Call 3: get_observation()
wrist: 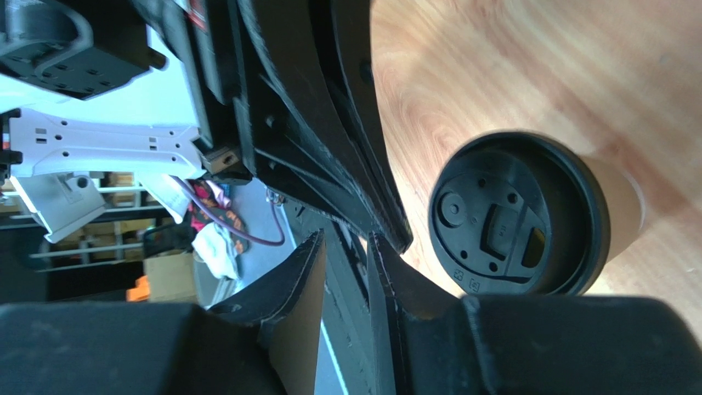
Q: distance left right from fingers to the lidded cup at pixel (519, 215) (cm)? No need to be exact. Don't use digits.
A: Eight centimetres to the right
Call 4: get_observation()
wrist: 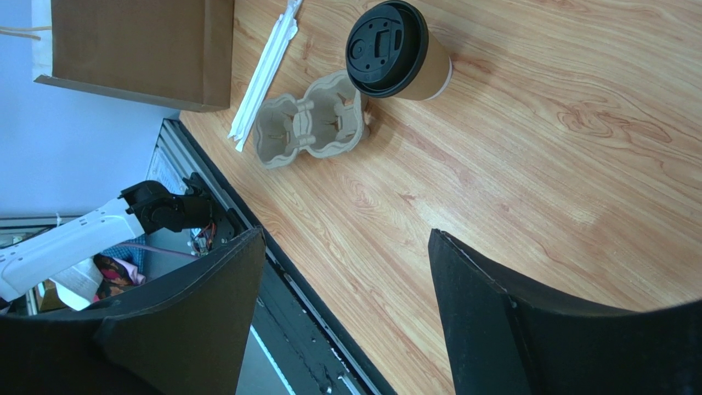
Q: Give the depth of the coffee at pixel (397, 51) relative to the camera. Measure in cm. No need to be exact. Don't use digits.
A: Thirty-one centimetres
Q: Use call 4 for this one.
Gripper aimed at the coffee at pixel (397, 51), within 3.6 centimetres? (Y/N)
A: N
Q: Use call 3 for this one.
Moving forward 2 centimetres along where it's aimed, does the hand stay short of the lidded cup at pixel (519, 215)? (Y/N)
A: N
